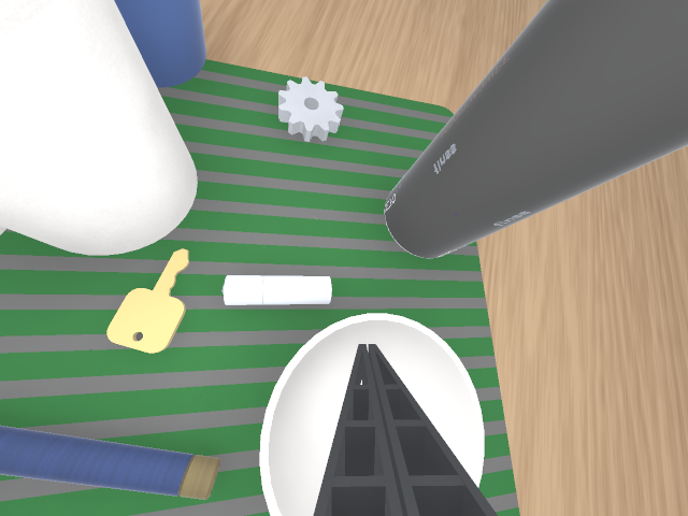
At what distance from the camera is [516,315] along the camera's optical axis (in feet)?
0.560

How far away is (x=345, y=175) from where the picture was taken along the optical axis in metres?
0.167

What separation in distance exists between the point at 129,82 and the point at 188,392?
11.9 centimetres

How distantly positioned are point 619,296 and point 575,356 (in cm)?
6.8

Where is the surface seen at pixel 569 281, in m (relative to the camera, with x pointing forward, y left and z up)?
(0.189, -0.160, -0.016)

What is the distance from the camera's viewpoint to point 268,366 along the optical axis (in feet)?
0.423

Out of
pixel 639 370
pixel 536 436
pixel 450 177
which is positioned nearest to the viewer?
pixel 450 177

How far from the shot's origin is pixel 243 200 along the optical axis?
14.7cm

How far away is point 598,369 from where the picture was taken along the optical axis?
0.175 meters

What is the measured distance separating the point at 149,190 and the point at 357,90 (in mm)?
150

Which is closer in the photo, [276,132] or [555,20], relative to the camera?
[555,20]

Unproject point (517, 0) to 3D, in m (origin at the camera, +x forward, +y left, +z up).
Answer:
(0.269, -0.176, 0.260)

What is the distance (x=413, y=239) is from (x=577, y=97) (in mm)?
89

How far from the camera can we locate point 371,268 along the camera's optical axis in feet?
0.508

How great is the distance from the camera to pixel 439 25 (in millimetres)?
228

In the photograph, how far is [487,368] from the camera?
0.512 ft

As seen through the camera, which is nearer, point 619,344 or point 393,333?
point 393,333
